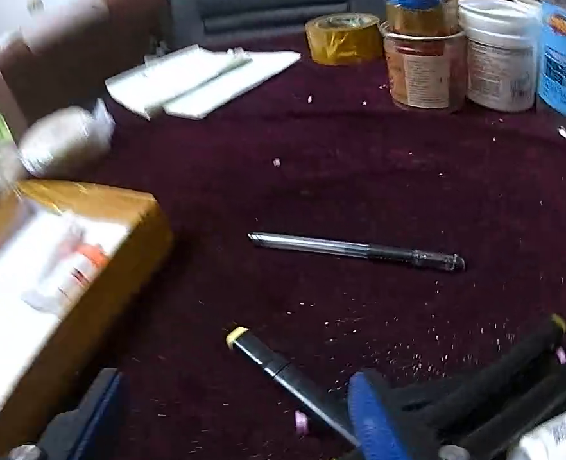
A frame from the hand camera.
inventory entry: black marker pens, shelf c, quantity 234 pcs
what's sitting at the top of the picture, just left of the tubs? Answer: a roll of tape
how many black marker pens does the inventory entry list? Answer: 234 pcs
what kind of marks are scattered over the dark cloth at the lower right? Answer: small white specks
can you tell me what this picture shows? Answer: a table with a dark maroon cloth holding a pen, black markers, a roll of tape, some tubs, papers and an open box, with gripper fingers at the bottom edge.
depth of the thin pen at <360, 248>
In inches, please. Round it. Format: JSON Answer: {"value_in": 10}
